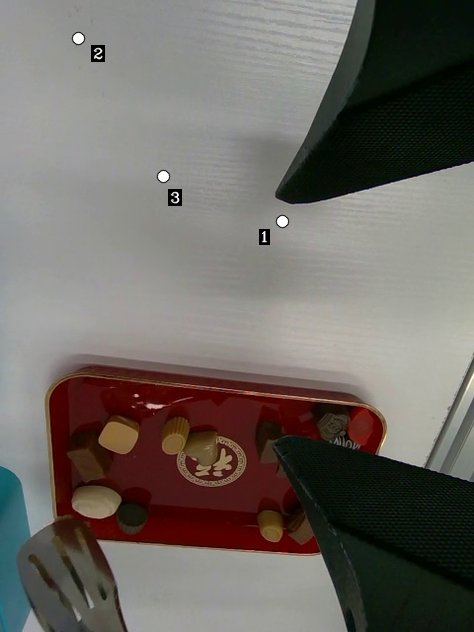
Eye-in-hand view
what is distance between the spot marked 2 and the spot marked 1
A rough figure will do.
Roughly 5 in
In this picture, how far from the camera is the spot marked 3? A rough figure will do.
Roughly 9 in
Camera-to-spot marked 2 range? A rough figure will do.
Roughly 7 in
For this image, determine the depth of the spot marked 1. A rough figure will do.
Roughly 9 in
